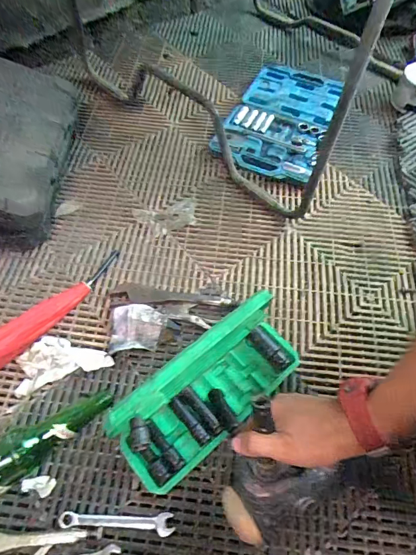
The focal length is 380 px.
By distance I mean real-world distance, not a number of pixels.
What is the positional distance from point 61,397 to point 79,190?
1.379 ft

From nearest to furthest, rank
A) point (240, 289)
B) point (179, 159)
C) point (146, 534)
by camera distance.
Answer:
point (146, 534) < point (240, 289) < point (179, 159)

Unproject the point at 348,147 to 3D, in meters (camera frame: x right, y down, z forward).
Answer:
(0.314, -0.292, 0.843)

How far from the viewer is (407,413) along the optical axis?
1.126 feet

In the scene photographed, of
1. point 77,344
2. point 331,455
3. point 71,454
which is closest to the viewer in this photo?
point 331,455

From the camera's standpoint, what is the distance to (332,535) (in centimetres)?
49.9

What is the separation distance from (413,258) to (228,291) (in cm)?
36.1

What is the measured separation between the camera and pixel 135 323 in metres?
0.616

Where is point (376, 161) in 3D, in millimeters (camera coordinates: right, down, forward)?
(381, -261, 849)

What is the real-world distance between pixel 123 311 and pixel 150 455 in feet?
0.727

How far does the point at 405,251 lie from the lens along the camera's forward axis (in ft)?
2.395

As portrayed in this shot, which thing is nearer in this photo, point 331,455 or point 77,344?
point 331,455

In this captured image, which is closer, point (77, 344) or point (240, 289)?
point (77, 344)

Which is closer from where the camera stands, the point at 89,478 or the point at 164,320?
the point at 89,478

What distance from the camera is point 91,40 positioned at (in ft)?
3.556

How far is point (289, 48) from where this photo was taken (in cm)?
111.6

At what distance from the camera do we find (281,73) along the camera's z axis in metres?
0.990

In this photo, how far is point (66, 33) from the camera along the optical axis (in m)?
1.095

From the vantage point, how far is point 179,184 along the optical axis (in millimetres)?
801

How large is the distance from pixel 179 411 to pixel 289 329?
0.232 m

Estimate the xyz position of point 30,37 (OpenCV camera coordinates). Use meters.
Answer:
(-0.561, -0.760, 1.189)

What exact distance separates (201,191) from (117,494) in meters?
0.570

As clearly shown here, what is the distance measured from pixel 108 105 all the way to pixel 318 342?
27.94 inches
